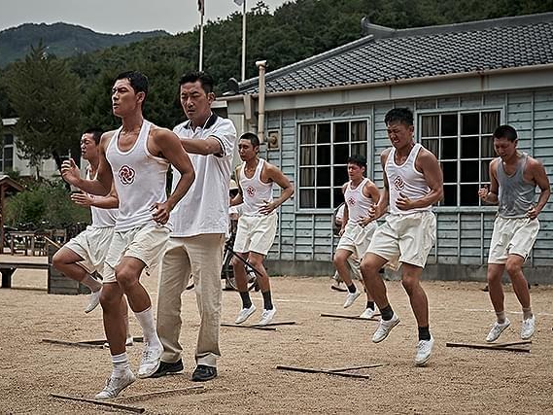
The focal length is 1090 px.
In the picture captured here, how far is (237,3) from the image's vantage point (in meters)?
32.5

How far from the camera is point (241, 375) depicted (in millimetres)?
8154

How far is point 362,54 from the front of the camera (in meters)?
25.6

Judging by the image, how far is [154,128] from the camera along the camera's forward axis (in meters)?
7.43

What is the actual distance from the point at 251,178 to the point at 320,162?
32.3 ft

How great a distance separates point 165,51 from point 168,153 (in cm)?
6558

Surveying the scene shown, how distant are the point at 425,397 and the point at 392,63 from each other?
16694 mm

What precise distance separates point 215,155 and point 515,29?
1800cm

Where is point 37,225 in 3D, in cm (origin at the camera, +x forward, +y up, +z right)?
(3998, -68, -875)

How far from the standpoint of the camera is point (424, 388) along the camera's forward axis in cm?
758

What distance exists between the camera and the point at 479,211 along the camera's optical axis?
2025 centimetres

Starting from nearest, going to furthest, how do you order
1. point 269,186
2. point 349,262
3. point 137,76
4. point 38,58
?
point 137,76
point 269,186
point 349,262
point 38,58

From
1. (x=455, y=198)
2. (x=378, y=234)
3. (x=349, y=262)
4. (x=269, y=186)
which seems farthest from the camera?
(x=455, y=198)

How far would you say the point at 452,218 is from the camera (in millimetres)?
20657

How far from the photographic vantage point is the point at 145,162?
7332 millimetres

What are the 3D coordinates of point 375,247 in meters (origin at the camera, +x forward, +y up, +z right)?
(9.47, -0.34, 0.86)

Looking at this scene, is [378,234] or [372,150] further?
[372,150]

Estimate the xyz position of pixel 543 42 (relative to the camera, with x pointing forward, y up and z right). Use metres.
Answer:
(22.21, 3.34, 5.41)

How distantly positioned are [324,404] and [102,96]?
50.9 meters

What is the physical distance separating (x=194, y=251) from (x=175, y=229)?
0.72 feet

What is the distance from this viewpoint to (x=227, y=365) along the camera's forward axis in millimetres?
8716

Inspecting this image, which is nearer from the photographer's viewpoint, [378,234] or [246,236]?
[378,234]

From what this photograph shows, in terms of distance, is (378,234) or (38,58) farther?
(38,58)
